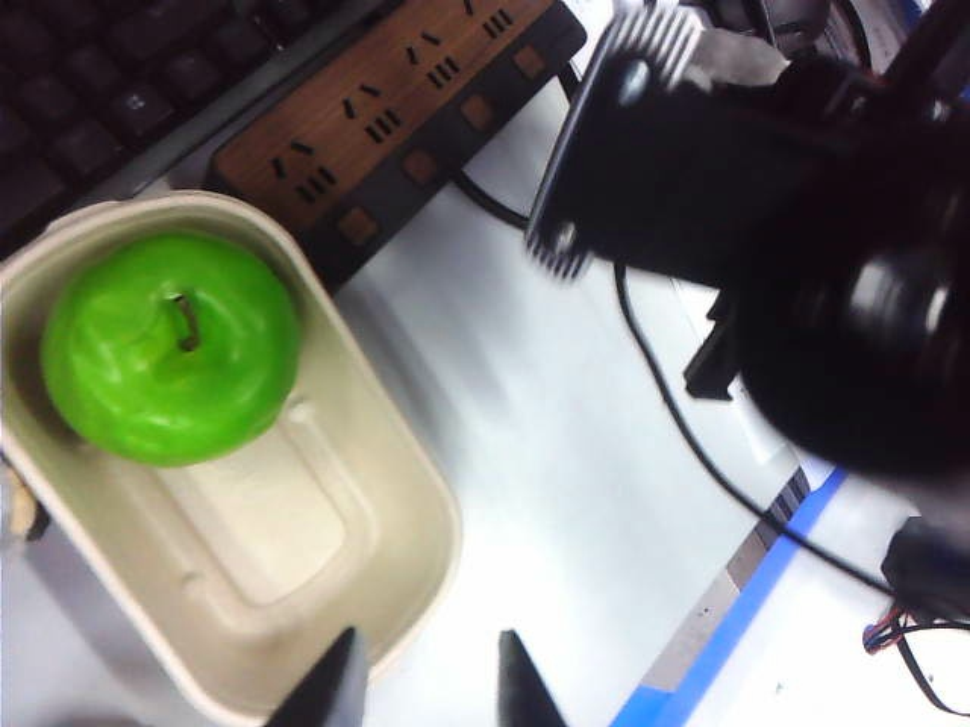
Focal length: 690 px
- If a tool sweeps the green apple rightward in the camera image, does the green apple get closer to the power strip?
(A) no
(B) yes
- B
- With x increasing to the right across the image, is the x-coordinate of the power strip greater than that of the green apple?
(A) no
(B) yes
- B
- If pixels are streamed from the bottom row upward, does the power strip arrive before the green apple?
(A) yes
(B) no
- B
